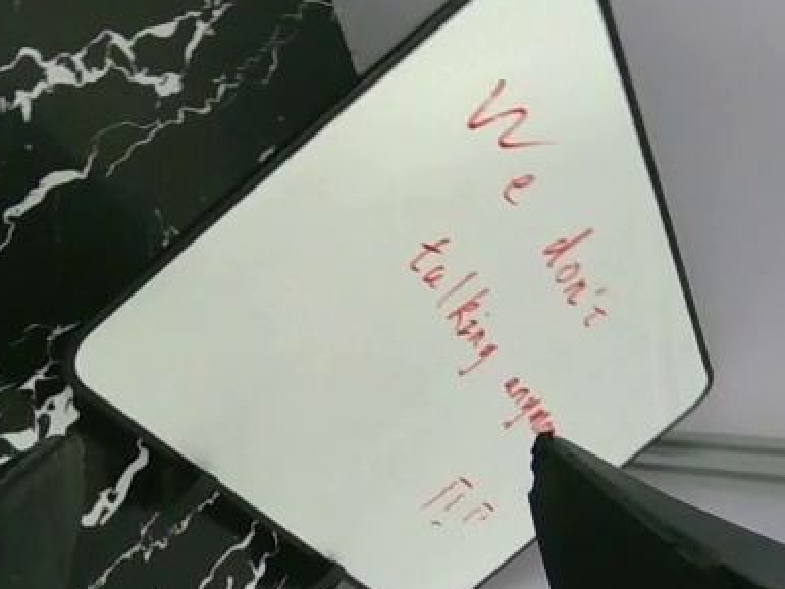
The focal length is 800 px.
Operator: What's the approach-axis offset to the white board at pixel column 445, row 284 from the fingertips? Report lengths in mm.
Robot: 216
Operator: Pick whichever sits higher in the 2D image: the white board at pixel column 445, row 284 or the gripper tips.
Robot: the white board at pixel column 445, row 284
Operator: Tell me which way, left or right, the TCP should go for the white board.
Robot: right
